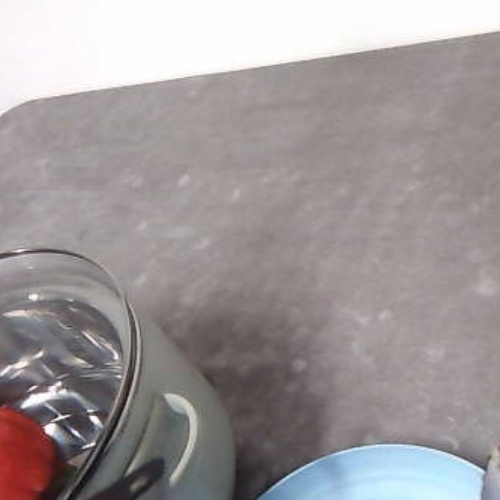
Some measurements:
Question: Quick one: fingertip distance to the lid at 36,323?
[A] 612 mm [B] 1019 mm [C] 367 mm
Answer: [C] 367 mm

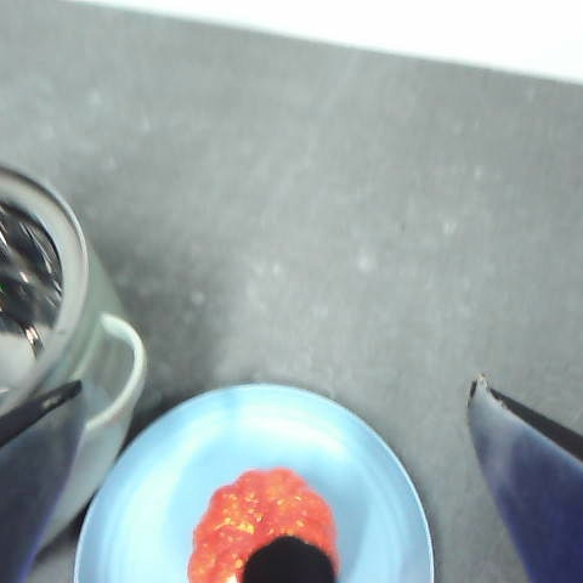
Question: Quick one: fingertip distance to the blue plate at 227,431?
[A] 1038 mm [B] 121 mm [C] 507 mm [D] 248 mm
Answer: [D] 248 mm

